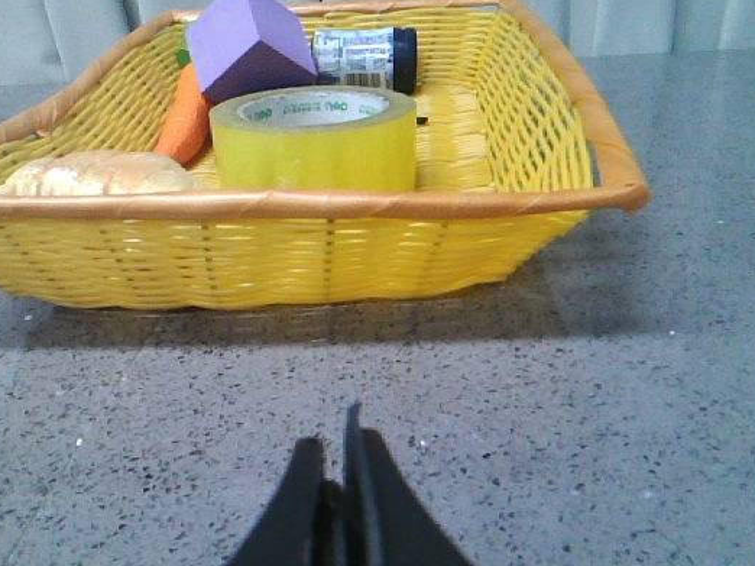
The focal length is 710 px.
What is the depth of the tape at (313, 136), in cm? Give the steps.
Actual size ~ 10.6 cm
Edges: (211, 134), (415, 140)
Size in pixels = sqrt((415 - 211)**2 + (140 - 134)**2) = 204 px
Depth = focal length * actual size / size in pixels = 710 * 10.6 / 204 = 36.9 cm
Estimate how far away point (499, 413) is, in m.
0.240
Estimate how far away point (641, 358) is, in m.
0.260
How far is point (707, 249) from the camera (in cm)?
32.8
